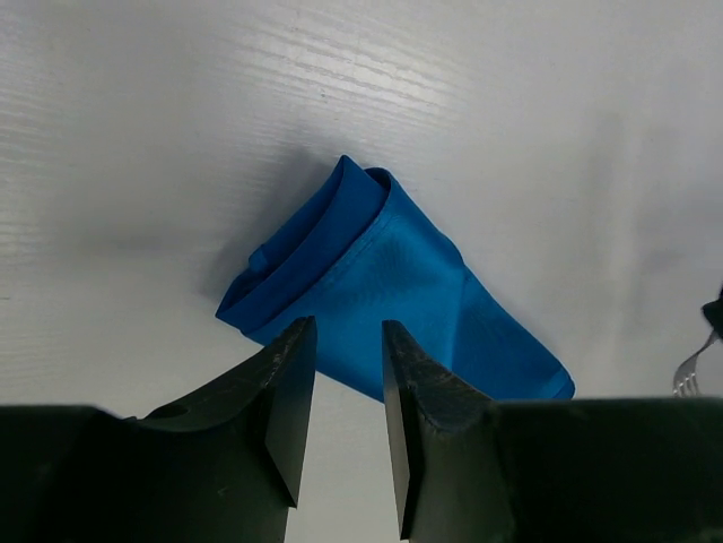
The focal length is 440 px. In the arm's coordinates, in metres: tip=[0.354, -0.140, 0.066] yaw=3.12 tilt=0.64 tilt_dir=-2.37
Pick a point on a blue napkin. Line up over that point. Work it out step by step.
Blue napkin: pixel (359, 259)
Going straight down, the gripper lands at: (316, 292)
Gap right in the picture ≈ 0.018 m
Gap up in the picture ≈ 0.011 m
Picture right, in the arm's axes = (cos(yaw), sin(yaw)) = (cos(3.12), sin(3.12)) = (-1.000, 0.022)
Picture up, in the arm's axes = (-sin(yaw), cos(yaw)) = (-0.022, -1.000)
Move = gap right × picture right + gap up × picture up = 0.018 × (-1.000, 0.022) + 0.011 × (-0.022, -1.000) = (-0.018, -0.011) m
Target = tip + move = (0.354, -0.140) + (-0.018, -0.011) = (0.336, -0.151) m
Length of the move = √((-0.018)² + (-0.011)²) = 0.021 m
Lined up before the move (within 0.02 m)? 0.021 ≥ 0.02, so no
